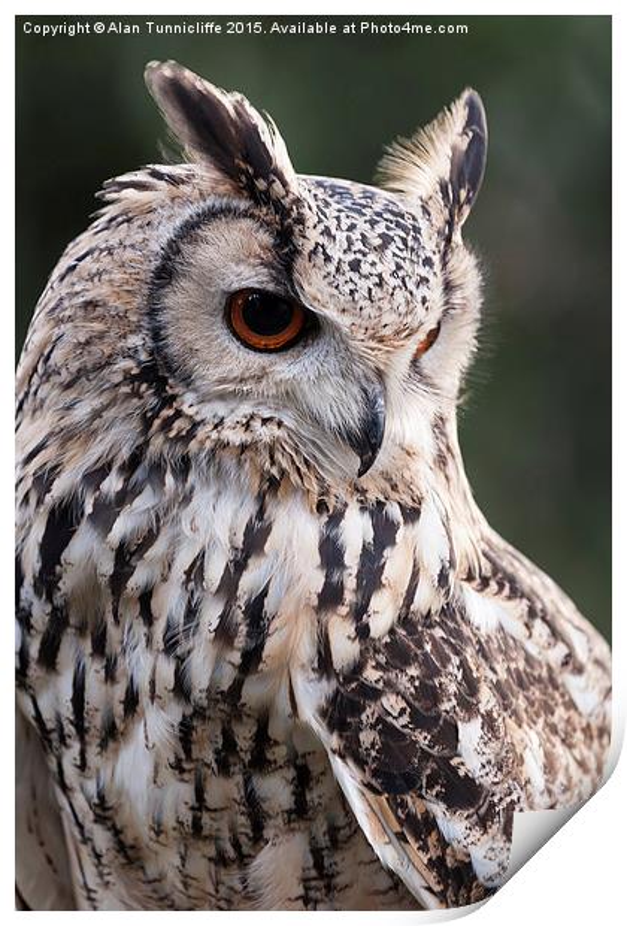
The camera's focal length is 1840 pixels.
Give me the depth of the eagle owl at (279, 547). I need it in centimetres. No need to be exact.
approx. 70 cm

